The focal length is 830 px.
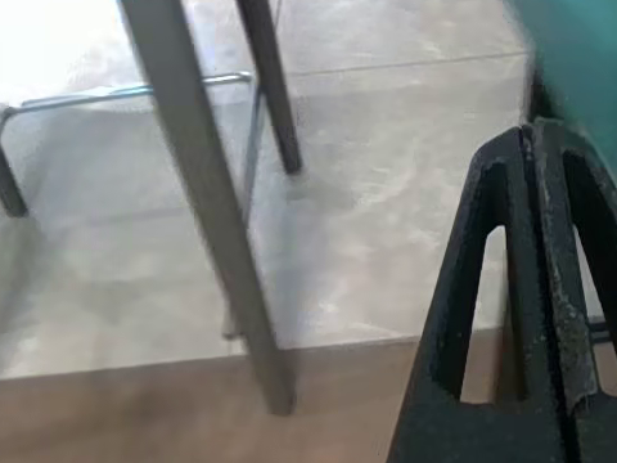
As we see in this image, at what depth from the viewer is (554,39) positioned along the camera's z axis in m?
0.341

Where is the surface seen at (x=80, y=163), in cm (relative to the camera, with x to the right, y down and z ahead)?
(-33.8, -10.6, 134.5)

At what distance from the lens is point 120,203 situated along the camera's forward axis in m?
1.256

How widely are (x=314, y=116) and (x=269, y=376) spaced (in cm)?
56.9

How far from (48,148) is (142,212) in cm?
25.2

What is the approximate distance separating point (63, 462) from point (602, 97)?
0.806 m

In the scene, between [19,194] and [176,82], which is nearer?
[176,82]

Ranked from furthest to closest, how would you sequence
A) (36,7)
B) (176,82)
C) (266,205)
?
(36,7)
(266,205)
(176,82)

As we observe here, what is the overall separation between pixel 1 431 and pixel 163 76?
0.518m

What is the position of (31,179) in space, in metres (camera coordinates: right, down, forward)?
(-0.405, -0.082, 1.336)

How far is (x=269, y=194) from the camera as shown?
122.4 cm

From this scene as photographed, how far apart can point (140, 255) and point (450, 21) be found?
727 millimetres

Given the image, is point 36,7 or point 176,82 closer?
point 176,82

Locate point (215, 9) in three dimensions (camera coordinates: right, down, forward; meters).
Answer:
(-0.178, -0.442, 1.682)

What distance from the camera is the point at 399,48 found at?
4.815 ft

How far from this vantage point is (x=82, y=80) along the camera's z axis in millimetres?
1543

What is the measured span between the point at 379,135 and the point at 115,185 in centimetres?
39.7

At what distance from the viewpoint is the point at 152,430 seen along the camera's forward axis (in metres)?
0.962

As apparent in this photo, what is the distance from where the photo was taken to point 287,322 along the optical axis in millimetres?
1044

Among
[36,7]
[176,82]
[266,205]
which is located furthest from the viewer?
[36,7]

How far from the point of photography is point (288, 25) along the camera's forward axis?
1.586m

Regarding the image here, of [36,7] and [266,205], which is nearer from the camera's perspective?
[266,205]

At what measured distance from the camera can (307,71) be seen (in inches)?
57.45
